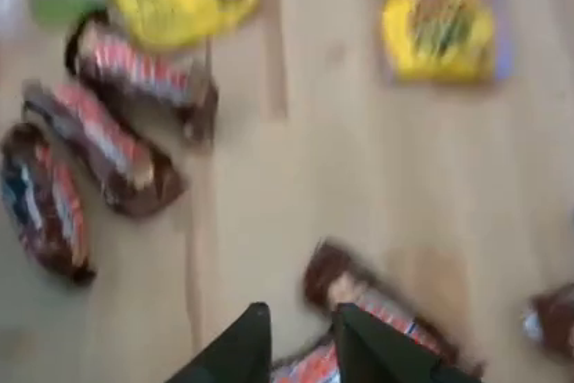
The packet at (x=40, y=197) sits 15 cm from the gripper's fingertips.
